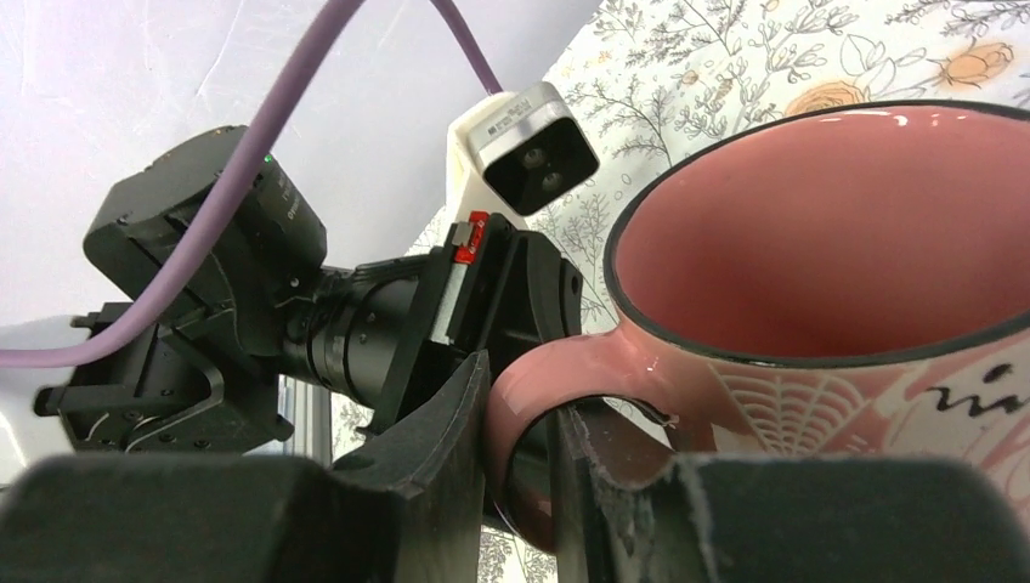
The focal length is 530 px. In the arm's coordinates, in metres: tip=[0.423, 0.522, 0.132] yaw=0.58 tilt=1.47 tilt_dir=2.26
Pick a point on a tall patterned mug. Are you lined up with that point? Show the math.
Tall patterned mug: at (816, 255)
Where the gripper would land, going straight down: (731, 443)
Gap right in the picture ~ 0.073 m
Gap up in the picture ~ 0.017 m
Picture right, in the arm's axes = (cos(yaw), sin(yaw)) = (cos(0.58), sin(0.58)) = (0.836, 0.548)
Picture up, in the arm's axes = (-sin(yaw), cos(yaw)) = (-0.548, 0.836)
Move = gap right * picture right + gap up * picture up = 0.073 * (0.836, 0.548) + 0.017 * (-0.548, 0.836) = (0.052, 0.054) m
Goal = tip + move = (0.423, 0.522) + (0.052, 0.054) = (0.475, 0.576) m
Distance to move = sqrt(0.052**2 + 0.054**2) = 0.075 m
Lined up (within 0.02 m)? 0.075 >= 0.02, so no
